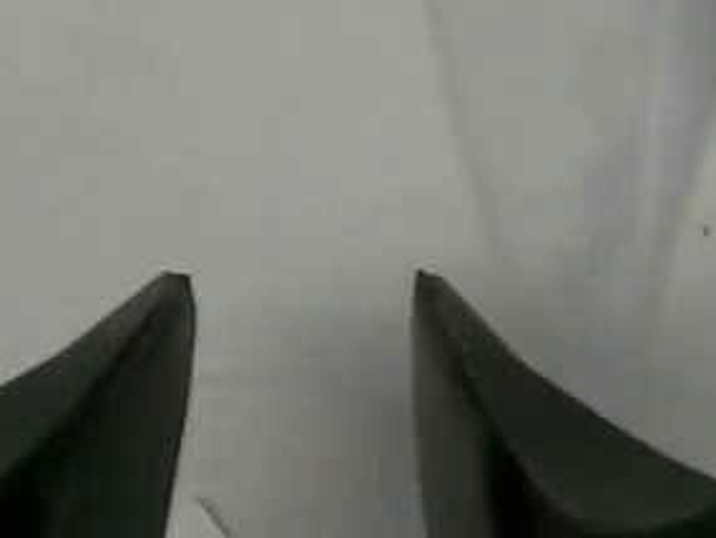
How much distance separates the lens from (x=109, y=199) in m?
0.227

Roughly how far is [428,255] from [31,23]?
0.107 m

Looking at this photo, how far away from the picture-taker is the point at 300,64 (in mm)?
219

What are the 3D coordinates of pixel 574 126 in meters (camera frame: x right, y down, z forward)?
(0.047, -0.031, 0.215)

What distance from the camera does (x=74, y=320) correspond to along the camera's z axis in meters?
0.231

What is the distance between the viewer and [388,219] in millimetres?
221

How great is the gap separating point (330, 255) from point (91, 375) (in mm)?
124

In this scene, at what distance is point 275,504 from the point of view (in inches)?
9.06

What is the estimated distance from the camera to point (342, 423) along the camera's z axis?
0.227 m

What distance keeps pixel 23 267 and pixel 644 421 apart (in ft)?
0.478

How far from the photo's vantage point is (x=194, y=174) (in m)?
0.224

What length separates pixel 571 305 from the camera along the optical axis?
219 mm

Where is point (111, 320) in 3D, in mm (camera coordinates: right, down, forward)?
(-30, 6, 120)

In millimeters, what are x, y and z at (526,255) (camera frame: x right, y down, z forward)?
(37, -3, 219)

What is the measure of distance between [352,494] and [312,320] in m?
0.040

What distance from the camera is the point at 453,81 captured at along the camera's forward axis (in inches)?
8.52

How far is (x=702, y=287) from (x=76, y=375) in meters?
0.154
